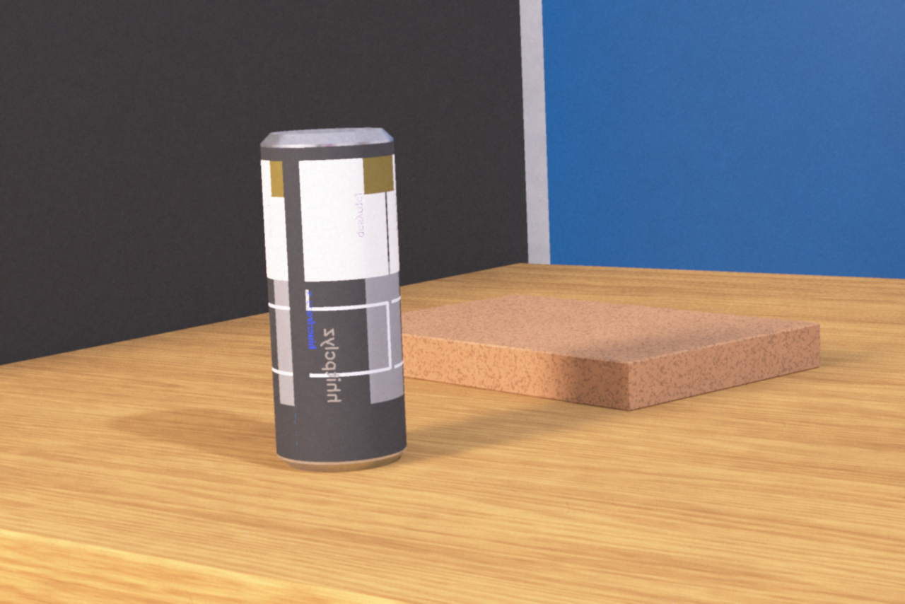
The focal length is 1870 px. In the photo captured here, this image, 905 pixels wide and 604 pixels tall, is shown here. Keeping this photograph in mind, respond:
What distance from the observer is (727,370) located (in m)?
0.887

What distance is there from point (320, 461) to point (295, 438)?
0.014 m

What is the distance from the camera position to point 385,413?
744 millimetres

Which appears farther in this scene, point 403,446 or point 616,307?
point 616,307

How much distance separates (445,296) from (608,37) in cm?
114.3

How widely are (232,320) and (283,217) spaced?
1.540ft

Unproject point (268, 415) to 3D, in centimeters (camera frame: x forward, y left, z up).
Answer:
(86.8, 8.5, -5.3)

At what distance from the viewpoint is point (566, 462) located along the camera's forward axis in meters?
0.744

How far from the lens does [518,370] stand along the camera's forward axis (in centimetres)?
89.3

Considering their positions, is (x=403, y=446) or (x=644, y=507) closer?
(x=644, y=507)

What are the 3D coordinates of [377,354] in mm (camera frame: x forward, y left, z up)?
(739, 30, -21)

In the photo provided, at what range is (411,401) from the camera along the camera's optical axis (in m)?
0.890

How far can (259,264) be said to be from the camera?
1215 millimetres

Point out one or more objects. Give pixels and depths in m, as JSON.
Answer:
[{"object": "box", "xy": [600, 349], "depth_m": 0.877}]

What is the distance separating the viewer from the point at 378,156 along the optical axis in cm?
73.3

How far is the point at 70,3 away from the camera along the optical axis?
107.7 centimetres

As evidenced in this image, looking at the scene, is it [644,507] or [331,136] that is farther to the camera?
[331,136]

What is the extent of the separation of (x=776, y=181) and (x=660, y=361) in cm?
142.1
